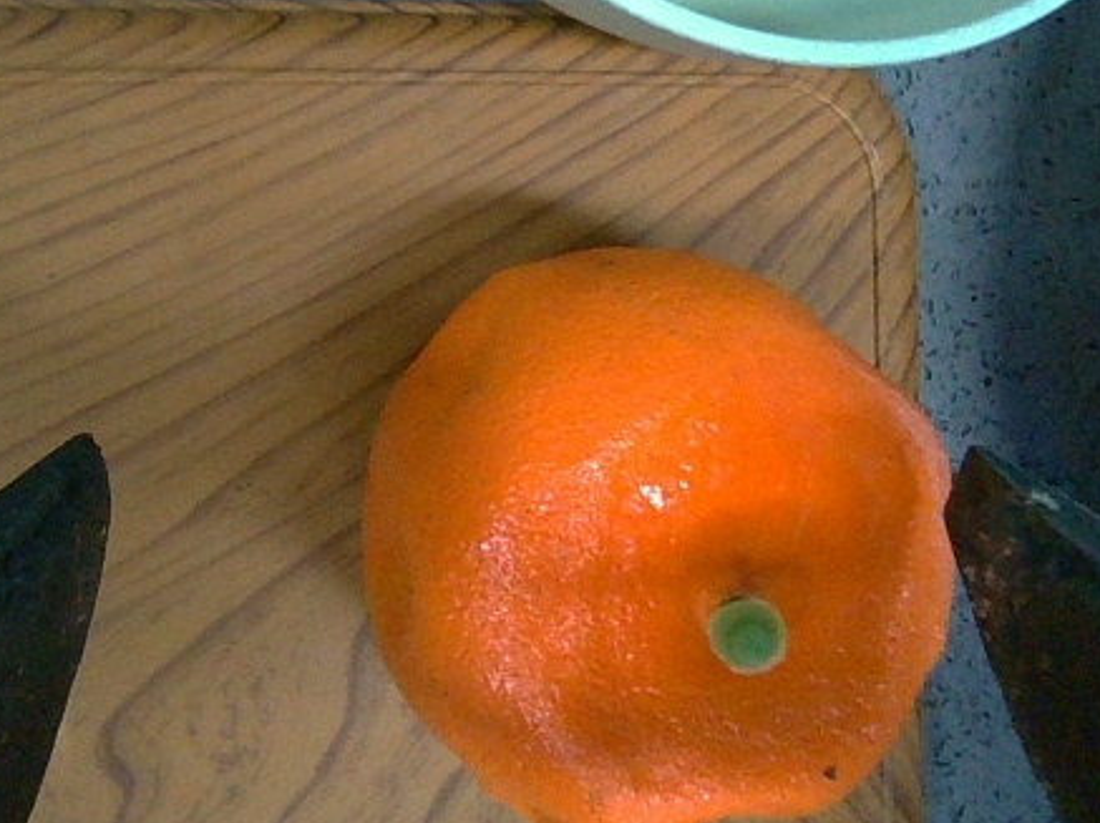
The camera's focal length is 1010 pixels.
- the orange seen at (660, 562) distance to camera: 4.0 in
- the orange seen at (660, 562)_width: 2.7 in
